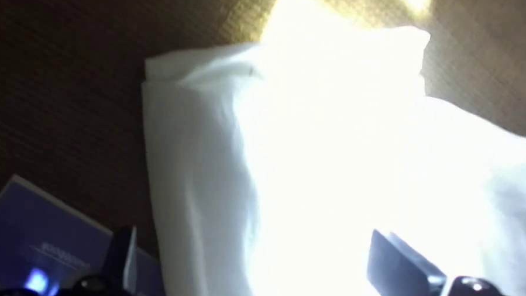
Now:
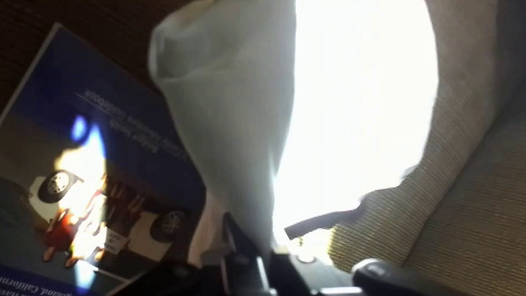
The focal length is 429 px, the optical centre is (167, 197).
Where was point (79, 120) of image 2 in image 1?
[35, 273]
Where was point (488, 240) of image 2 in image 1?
out of view
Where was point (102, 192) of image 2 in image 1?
out of view
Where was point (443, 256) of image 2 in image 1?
out of view
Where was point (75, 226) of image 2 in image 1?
out of view
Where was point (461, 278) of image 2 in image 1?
out of view
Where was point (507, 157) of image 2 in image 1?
out of view
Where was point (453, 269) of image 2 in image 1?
out of view
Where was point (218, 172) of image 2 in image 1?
moved
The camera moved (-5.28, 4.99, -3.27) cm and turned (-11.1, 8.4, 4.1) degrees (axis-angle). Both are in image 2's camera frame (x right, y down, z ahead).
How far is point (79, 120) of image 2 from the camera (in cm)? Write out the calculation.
In image 1: (35, 273)
Lens distortion: small
With the camera's turn undone = (35, 273) rotated by (11.1, -8.4, -4.1) degrees = (-31, 203)
Parallax in x = -31 - 79 = -110 px
Pixels from centre = -31 - 167 = -198 px
Depth = (focal length * move right - pixels from centre * move ahead) / parallax = (429 * (-5.28) - (-198) * (-3.27)) / (-110) = (-2265.12 - 647.46) / (-110) = -2912.58 / (-110) = 26.5 cm
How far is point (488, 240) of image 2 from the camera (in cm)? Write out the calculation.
In image 1: out of view, so can't triangulate
Depth by eye: about 45.5 cm
